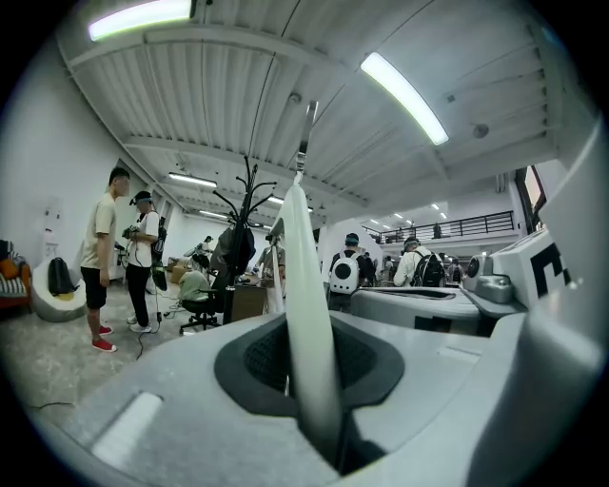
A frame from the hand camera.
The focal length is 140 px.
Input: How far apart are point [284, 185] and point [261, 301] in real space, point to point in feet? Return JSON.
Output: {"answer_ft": 8.7}
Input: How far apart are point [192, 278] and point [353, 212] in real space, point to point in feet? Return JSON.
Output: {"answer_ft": 13.1}
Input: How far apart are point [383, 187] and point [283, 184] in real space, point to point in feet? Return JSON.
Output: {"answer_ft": 7.5}
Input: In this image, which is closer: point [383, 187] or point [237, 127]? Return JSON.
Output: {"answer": "point [237, 127]"}
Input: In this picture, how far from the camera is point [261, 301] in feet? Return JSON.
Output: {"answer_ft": 6.6}
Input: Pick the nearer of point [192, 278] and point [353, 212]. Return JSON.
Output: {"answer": "point [192, 278]"}
